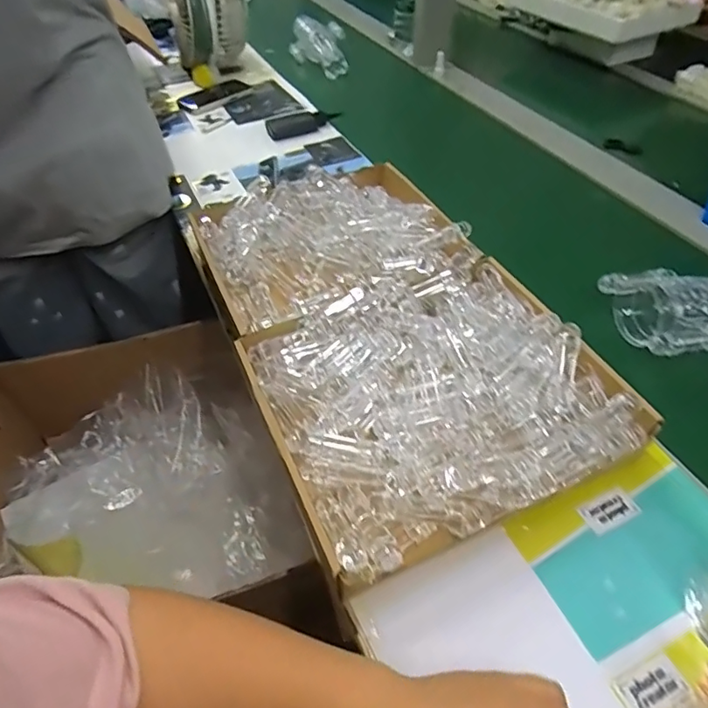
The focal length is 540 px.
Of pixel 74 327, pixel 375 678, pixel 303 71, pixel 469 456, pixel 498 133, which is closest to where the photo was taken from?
pixel 375 678

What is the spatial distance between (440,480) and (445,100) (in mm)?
994

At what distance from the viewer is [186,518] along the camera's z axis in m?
0.733

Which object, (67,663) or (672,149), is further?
(672,149)

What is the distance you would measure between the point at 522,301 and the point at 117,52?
0.637 meters

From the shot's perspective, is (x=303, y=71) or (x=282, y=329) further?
(x=303, y=71)

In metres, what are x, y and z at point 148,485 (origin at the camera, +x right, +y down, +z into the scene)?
(-0.283, 0.181, 0.736)

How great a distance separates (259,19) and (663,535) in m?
1.424

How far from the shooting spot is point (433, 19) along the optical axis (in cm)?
116.3

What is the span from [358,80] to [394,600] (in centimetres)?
116.1

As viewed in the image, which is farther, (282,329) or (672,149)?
(672,149)

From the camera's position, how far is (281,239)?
71.6 centimetres

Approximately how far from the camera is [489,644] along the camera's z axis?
41.8 cm

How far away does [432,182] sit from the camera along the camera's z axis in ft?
4.221

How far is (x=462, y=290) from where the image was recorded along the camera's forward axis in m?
0.575

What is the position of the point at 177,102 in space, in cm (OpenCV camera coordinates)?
(-36.5, -51.8, 110.3)

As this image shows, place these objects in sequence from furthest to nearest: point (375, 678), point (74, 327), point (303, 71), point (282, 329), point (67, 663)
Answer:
point (303, 71) → point (74, 327) → point (282, 329) → point (375, 678) → point (67, 663)

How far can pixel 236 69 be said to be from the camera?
1248 millimetres

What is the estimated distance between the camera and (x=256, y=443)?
0.768 m

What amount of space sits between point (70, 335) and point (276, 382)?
622 mm

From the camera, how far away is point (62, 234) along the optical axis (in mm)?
791

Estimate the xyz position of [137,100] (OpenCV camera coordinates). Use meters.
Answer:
(-0.311, -0.365, 0.769)

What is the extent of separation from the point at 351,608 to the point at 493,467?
162 mm
